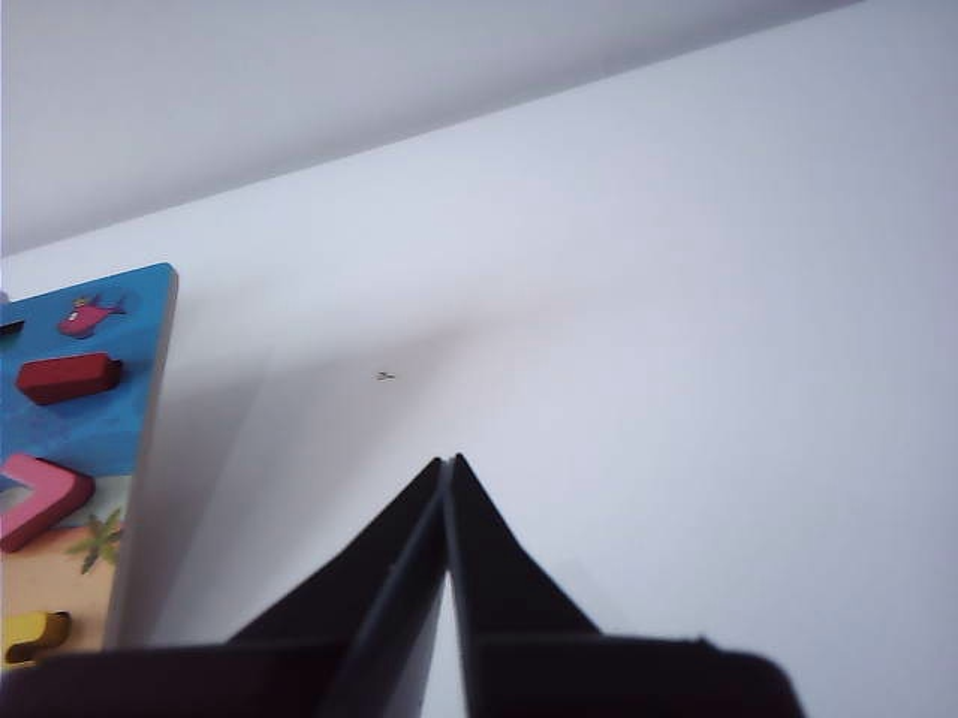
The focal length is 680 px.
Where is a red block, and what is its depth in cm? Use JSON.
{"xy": [68, 377], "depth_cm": 25.7}
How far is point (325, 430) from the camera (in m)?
0.288
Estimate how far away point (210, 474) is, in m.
0.286
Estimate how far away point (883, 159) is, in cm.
33.0
